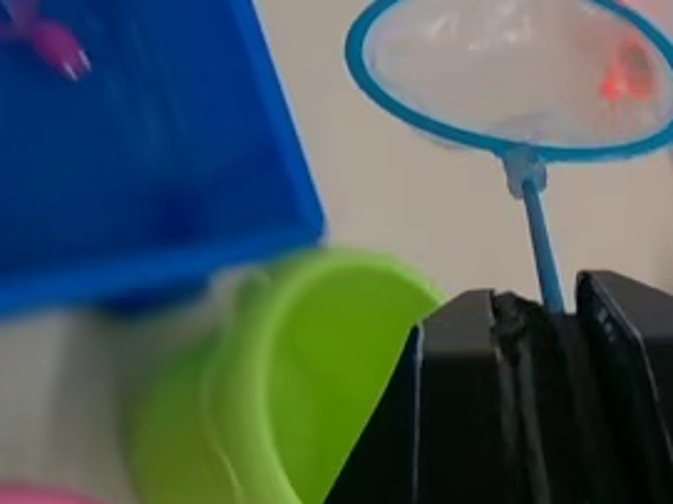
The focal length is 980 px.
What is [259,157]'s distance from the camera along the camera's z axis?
0.324 metres

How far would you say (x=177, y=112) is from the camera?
0.353 meters

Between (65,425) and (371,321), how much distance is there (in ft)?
0.332

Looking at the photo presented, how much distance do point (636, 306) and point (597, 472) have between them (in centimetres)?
1.6

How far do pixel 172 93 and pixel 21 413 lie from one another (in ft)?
0.394

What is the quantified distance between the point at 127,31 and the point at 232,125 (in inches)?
2.47

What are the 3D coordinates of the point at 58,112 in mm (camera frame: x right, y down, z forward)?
(-93, -47, 341)

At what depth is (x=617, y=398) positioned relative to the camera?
70 mm

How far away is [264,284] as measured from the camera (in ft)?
0.990

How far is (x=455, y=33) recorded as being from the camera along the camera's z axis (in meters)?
0.205

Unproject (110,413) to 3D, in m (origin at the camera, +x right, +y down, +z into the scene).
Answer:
(-0.072, 0.052, 0.325)

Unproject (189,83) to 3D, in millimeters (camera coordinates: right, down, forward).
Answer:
(-50, -59, 345)

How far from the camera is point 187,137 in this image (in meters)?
0.350

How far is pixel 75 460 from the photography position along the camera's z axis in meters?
0.310

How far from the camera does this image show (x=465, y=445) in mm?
65

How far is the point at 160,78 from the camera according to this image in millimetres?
356
